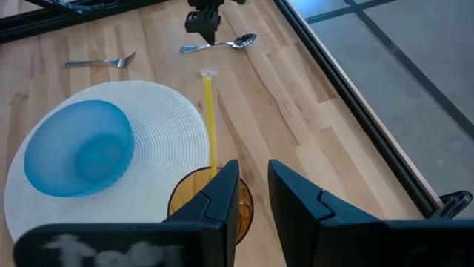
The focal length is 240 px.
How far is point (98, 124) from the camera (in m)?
0.451
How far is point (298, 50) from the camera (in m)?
0.555
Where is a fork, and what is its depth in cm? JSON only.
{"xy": [119, 63], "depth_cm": 55.3}
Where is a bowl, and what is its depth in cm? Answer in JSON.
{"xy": [81, 144], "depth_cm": 45.0}
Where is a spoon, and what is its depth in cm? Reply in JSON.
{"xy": [244, 40], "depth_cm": 56.4}
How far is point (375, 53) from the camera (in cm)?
162.0
